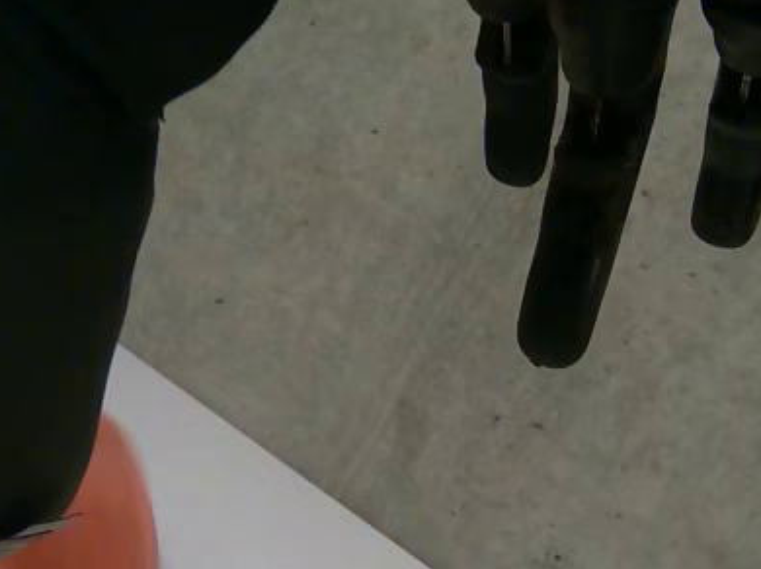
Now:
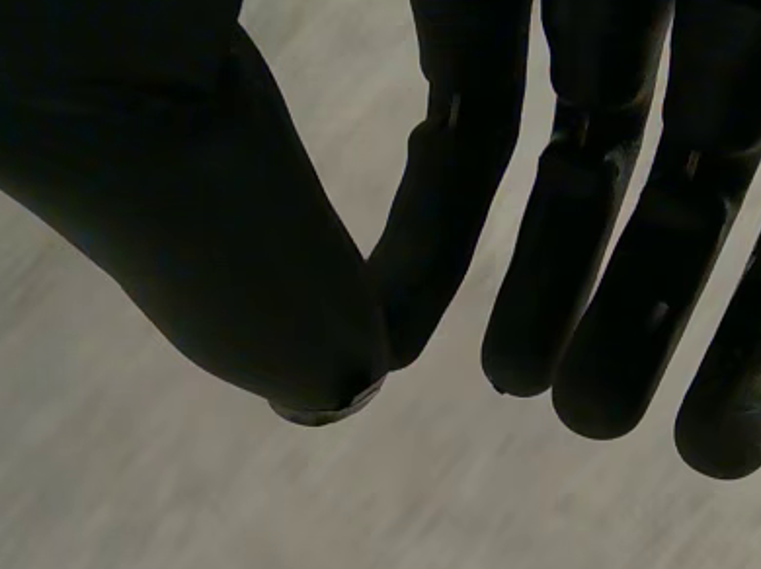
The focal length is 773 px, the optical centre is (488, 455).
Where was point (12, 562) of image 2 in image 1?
[557, 429]
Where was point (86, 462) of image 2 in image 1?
[596, 346]
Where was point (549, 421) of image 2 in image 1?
out of view
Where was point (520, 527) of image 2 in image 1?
out of view
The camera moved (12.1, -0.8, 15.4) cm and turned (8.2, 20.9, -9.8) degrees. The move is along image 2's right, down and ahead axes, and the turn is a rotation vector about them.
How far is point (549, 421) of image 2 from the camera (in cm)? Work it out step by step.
Same point in image 1: out of view, so can't triangulate
Estimated depth ≈ 51.9 cm
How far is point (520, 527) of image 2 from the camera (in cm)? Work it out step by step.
Same point in image 1: out of view, so can't triangulate
Estimated depth ≈ 51.2 cm
